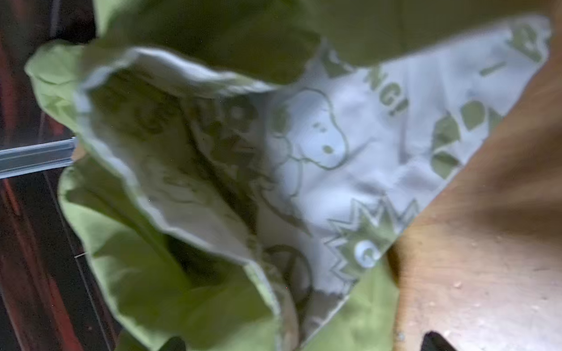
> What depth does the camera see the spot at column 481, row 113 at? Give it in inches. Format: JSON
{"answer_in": 3.5}
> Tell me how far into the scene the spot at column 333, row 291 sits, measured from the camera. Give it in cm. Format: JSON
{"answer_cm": 12.3}
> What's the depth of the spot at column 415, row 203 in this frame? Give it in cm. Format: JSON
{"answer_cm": 10.5}
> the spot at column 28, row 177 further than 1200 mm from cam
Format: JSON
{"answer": false}
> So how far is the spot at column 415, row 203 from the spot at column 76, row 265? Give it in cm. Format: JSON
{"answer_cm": 71.7}
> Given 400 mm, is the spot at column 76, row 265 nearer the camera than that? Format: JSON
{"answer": false}
